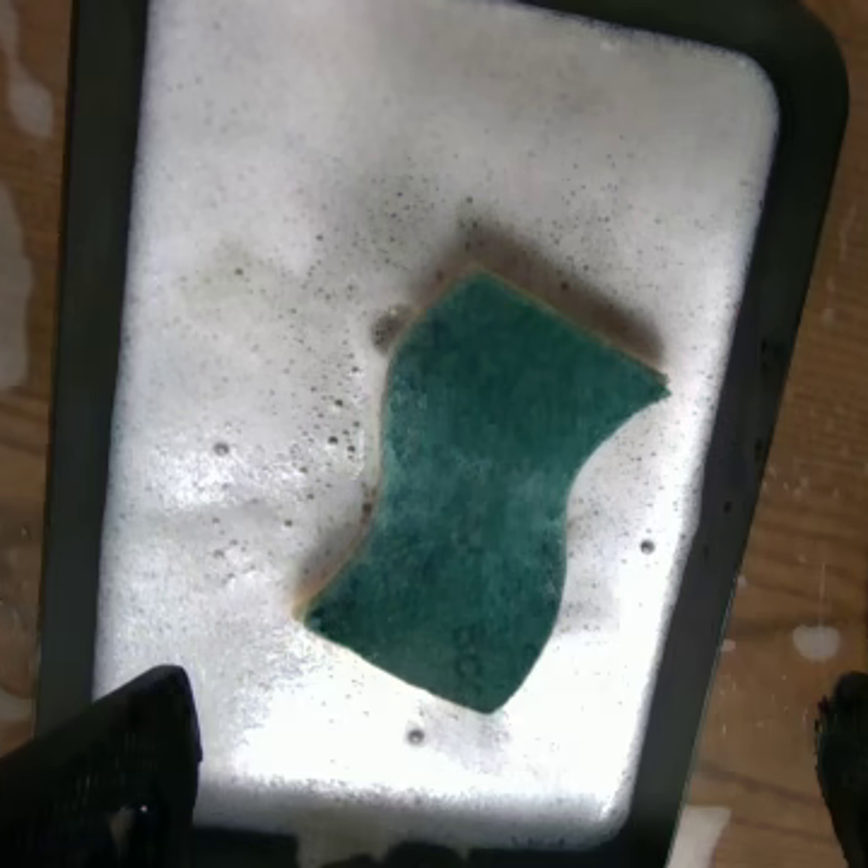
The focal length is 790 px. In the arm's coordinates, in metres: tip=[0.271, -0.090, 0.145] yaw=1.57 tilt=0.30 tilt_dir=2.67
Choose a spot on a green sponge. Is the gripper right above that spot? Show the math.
Green sponge: pixel (483, 483)
Spot straight below the gripper: (443, 467)
Error right in the picture ~ 0.011 m
Error up in the picture ~ -0.005 m
Picture right, in the arm's axes = (cos(yaw), sin(yaw)) = (cos(1.57), sin(1.57)) = (0.001, 1.000)
Picture up, in the arm's axes = (-sin(yaw), cos(yaw)) = (-1.000, 0.001)
Move = error right * picture right + error up * picture up = 0.011 * (0.001, 1.000) + (-0.005) * (-1.000, 0.001) = (0.005, 0.011) m
Target = tip + move = (0.271, -0.090) + (0.005, 0.011) = (0.276, -0.079) m
Distance to move = sqrt(0.005**2 + 0.011**2) = 0.012 m
Lined up (within 0.02 m)? 0.012 < 0.02, so yes
